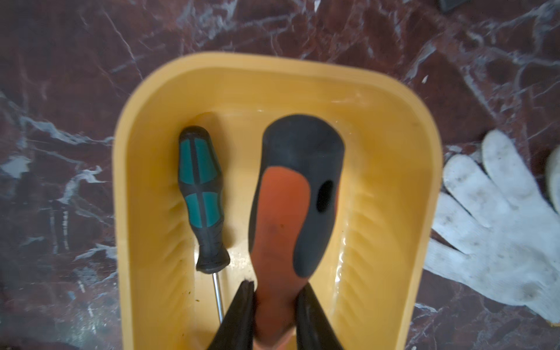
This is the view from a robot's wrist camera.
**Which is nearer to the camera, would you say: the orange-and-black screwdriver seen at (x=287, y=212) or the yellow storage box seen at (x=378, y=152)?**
the orange-and-black screwdriver

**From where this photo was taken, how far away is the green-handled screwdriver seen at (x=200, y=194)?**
13.2 cm

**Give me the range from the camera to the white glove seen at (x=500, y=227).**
18.4 cm

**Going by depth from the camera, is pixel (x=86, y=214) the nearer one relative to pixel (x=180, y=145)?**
nope

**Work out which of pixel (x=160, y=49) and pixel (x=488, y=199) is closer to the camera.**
pixel (x=160, y=49)

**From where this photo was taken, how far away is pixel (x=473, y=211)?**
17.9 cm

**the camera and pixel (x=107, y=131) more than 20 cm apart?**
nope

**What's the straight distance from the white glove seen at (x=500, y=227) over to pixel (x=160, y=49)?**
32.5 cm

